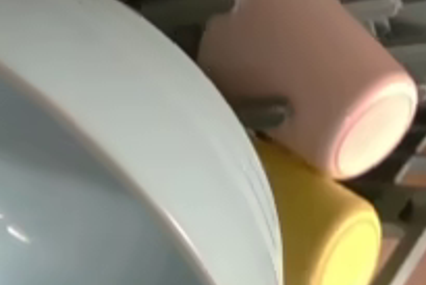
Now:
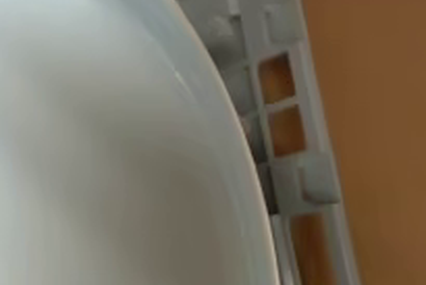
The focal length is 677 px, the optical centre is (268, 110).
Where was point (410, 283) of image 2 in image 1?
out of view
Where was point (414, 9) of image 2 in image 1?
out of view
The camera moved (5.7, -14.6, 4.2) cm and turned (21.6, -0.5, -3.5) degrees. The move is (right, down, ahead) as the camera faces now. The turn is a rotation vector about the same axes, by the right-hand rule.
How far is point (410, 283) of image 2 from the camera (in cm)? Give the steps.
Match in image 1: out of view, so can't triangulate
Estimated depth ≈ 43.2 cm
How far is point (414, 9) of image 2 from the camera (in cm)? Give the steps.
Match in image 1: out of view, so can't triangulate
Estimated depth ≈ 39.1 cm
